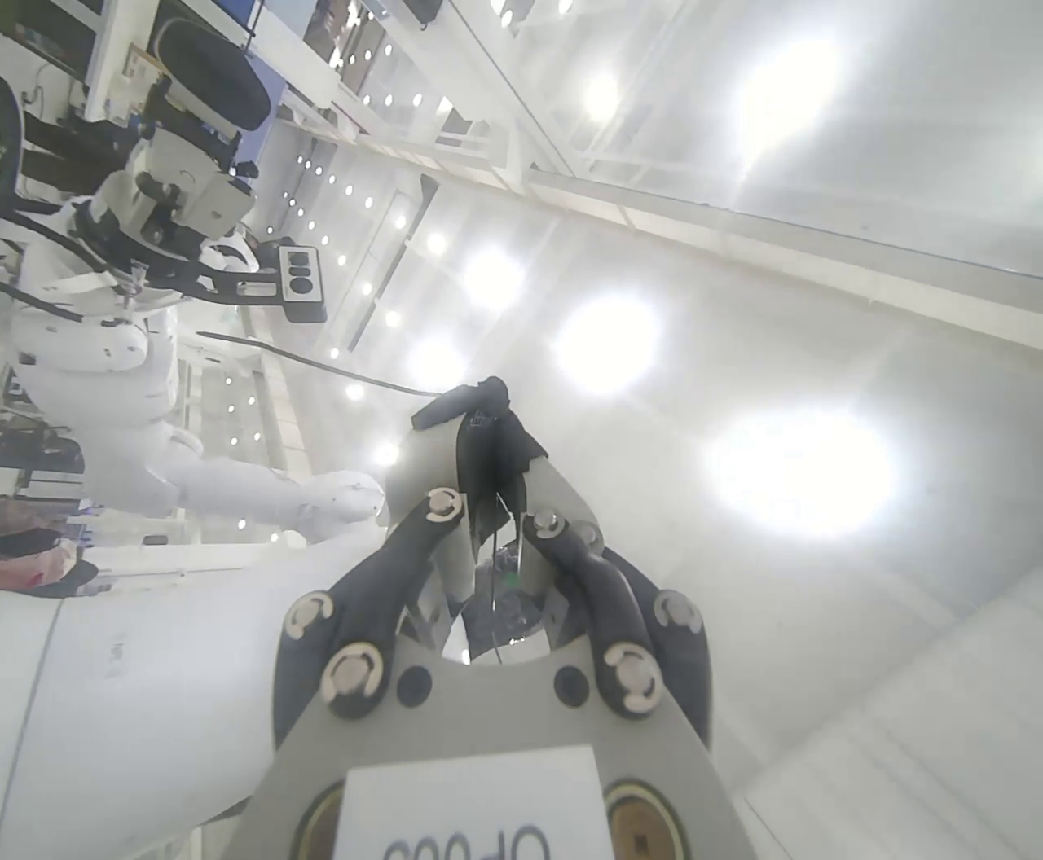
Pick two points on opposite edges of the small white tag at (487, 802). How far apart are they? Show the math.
Actual size ≈ 3.6 cm
Edge pixels: (343, 802), (603, 802)
Size in the image = 603 - 343 = 260 px
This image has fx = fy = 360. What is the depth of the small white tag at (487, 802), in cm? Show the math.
Depth = focal length · actual size / size in the image = 360 · 3.6 / 260 = 5.0 cm
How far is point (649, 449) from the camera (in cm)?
424.5
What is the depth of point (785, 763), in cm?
363.4
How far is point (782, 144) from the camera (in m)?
3.64
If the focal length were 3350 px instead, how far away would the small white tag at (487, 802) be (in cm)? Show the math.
Depth = focal length · actual size / size in the image = 3350 · 3.6 / 260 = 46.4 cm
